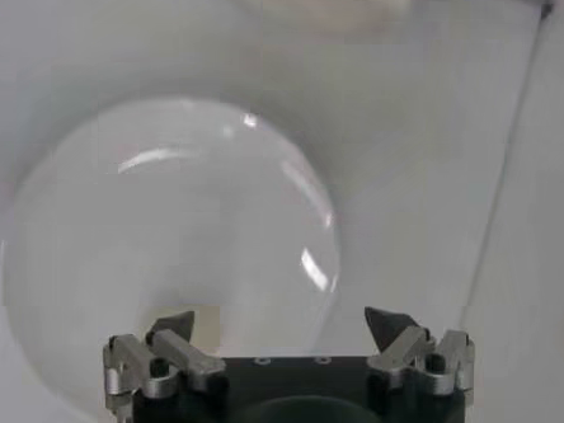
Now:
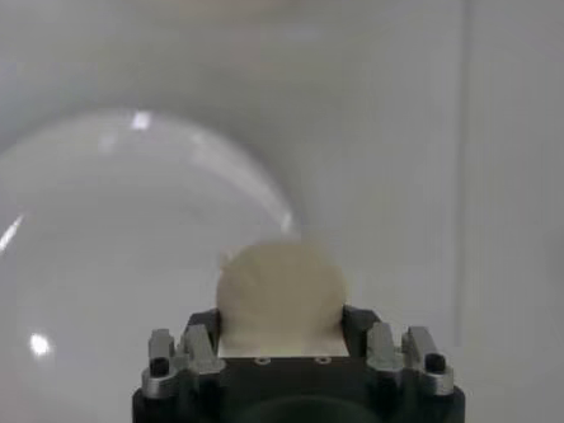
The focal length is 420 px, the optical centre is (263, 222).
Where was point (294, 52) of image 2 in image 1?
[365, 78]
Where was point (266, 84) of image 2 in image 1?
[334, 102]
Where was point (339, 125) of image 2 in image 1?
[390, 152]
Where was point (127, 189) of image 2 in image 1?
[194, 172]
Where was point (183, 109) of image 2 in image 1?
[257, 110]
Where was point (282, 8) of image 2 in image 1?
[364, 35]
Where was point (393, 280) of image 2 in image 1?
[405, 302]
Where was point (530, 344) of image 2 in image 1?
[513, 386]
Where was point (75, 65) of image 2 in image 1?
[172, 51]
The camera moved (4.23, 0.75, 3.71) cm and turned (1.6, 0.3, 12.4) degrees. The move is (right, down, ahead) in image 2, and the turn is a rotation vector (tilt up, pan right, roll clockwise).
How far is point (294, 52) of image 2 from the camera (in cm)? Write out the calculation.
Match in image 1: (365, 78)
Lens distortion: small
Corrected for the turn = (365, 78) rotated by (-1.6, -0.3, -12.4) degrees = (330, 73)
Parallax in x = 330 - 294 = 36 px
Pixels from centre = 330 - 263 = 67 px
Depth = (focal length × move right - pixels from centre × move ahead) / parallax = (420 × 4.23 - 67 × 3.71) / 36 = (1776.6 - 248.57) / 36 = 1528.03 / 36 = 42.4 cm
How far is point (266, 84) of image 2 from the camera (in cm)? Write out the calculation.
Match in image 1: (334, 102)
Lens distortion: small
Corrected for the turn = (334, 102) rotated by (-1.6, -0.3, -12.4) degrees = (305, 103)
Parallax in x = 305 - 266 = 39 px
Pixels from centre = 305 - 263 = 42 px
Depth = (focal length × move right - pixels from centre × move ahead) / parallax = (420 × 4.23 - 42 × 3.71) / 39 = (1776.6 - 155.82) / 39 = 1620.78 / 39 = 41.6 cm
